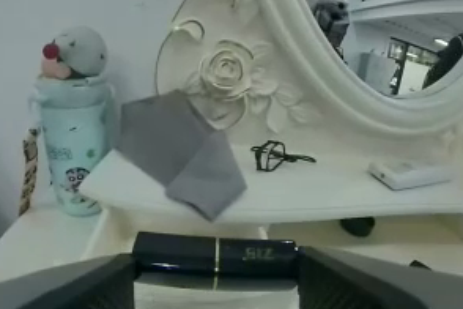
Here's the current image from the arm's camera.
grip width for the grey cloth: 79 millimeters
